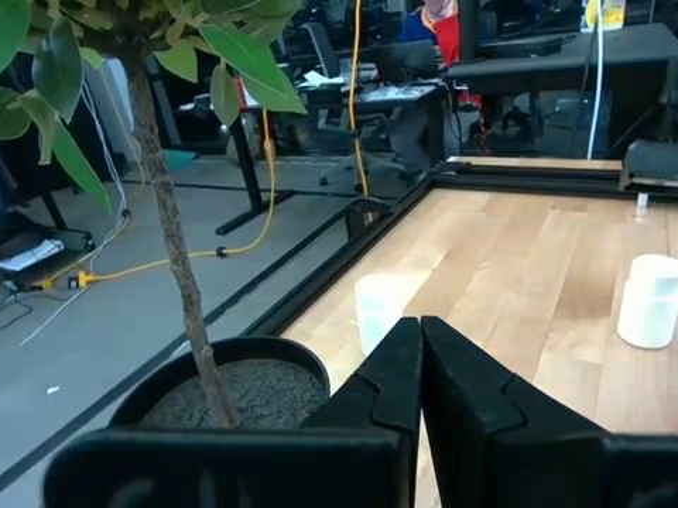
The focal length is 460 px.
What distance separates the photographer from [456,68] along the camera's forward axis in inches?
39.14

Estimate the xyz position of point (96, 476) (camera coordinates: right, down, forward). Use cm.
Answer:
(-1.9, 1.8, 3.7)

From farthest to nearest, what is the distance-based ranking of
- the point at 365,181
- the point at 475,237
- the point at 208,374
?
the point at 365,181, the point at 475,237, the point at 208,374

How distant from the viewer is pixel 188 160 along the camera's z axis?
13.426 ft

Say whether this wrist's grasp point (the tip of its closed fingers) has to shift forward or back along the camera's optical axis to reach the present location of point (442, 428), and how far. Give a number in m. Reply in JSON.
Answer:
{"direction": "back", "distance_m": 0.031}

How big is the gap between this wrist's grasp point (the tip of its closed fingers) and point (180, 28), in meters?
0.133

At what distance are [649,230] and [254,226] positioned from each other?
7.740ft

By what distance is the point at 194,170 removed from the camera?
3.900 m

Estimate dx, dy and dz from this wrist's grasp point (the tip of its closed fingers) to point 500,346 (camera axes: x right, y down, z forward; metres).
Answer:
(0.123, 0.060, 0.276)

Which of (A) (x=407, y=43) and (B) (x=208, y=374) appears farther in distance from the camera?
(A) (x=407, y=43)

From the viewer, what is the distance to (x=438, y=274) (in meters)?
0.506

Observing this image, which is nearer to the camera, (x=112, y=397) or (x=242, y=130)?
(x=112, y=397)

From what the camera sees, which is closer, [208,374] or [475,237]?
[208,374]

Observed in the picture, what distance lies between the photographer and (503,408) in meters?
0.061

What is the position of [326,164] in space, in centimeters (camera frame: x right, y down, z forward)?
(-8.6, -68.0, 349.2)

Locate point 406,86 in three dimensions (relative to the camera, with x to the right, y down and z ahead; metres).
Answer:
(0.303, -0.750, 2.038)

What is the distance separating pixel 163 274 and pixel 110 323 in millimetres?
410

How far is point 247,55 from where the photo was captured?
148 millimetres

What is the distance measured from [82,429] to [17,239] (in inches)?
67.18

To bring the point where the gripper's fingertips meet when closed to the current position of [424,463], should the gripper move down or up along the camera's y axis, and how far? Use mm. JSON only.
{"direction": "down", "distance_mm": 118}

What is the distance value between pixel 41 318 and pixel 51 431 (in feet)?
2.784

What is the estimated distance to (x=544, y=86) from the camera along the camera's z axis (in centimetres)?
90.8

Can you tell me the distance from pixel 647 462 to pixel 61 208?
4.150 m

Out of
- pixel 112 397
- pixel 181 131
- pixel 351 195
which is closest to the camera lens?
pixel 112 397

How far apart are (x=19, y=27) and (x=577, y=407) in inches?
14.08

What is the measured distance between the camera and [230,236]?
103.88 inches

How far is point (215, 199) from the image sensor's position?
10.574ft
